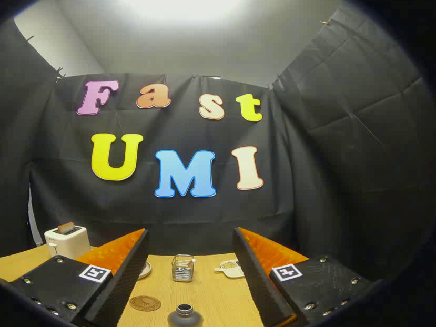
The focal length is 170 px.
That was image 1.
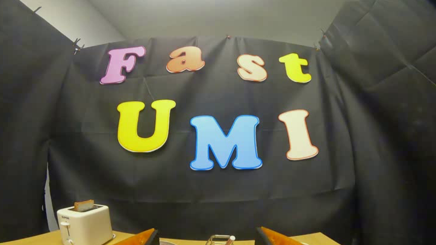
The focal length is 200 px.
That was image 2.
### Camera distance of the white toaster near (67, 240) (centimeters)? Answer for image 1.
Roughly 37.3 cm from the viewpoint.

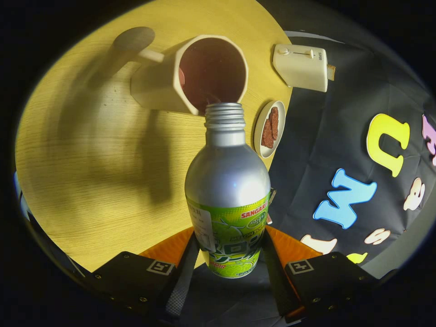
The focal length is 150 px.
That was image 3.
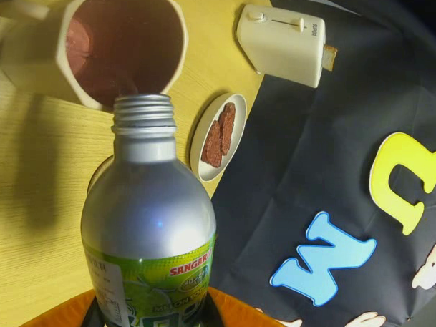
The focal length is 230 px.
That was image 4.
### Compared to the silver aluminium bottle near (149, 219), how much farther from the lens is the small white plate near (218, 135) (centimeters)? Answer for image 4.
40.0 cm farther.

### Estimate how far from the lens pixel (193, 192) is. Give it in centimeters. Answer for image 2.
Maybe 80.0 cm.

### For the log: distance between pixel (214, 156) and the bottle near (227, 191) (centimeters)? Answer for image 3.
Estimated: 2.5 cm.

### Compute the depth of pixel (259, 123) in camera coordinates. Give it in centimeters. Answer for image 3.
Roughly 38.7 cm from the viewpoint.

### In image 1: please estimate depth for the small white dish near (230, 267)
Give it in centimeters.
That's 55.8 cm.

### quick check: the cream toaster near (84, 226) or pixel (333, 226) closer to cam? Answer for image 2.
It looks like the cream toaster near (84, 226) is nearer.

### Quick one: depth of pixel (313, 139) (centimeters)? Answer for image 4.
Pixel (313, 139) sits about 69.7 cm away.

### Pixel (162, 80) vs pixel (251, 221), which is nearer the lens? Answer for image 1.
pixel (251, 221)

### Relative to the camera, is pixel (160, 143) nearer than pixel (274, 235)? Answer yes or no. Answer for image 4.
yes

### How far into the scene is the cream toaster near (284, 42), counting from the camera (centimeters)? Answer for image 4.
Roughly 34.5 cm.

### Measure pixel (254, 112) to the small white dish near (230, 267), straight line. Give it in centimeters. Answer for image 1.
103.5 cm

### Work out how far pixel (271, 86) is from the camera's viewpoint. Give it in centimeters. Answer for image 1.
121.8 cm.

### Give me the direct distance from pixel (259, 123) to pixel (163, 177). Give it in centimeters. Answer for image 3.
Best guess: 29.4 cm.

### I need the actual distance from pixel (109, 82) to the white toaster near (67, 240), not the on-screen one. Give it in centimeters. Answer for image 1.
I'd say 123.3 cm.

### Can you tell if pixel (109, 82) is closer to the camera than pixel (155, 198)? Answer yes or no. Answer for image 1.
no

